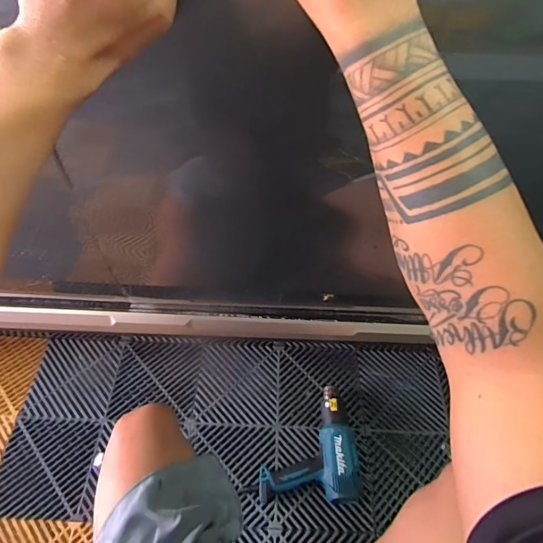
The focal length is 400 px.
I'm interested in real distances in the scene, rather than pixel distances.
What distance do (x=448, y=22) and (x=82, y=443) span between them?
2.408 meters

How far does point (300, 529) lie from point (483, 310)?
0.792m

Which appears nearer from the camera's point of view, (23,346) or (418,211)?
(418,211)

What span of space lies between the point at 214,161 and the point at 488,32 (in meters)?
1.909

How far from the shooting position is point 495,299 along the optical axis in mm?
205

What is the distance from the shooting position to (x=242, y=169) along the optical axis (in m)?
0.998

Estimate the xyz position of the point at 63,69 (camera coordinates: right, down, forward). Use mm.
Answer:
(-118, -115, 228)

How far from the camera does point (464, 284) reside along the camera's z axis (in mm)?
213

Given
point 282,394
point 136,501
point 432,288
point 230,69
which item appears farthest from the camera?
point 282,394

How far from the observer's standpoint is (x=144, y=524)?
1.716ft

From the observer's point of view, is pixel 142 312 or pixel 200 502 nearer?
pixel 200 502

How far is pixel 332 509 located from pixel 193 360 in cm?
47.1

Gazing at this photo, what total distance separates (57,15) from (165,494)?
568mm

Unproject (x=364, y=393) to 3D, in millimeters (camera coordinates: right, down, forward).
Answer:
(230, 302, 994)

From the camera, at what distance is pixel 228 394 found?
0.995m

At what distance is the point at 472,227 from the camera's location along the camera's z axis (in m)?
0.206

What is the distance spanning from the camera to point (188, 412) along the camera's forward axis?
96.0 centimetres

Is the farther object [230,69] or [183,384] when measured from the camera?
[183,384]

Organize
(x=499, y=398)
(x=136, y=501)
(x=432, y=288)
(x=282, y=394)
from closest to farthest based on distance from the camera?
(x=499, y=398)
(x=432, y=288)
(x=136, y=501)
(x=282, y=394)

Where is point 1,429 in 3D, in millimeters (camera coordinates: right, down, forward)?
(-634, 370, 941)

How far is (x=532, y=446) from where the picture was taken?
186 mm

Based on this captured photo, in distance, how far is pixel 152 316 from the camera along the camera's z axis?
0.740m

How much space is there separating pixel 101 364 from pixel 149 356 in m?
0.122
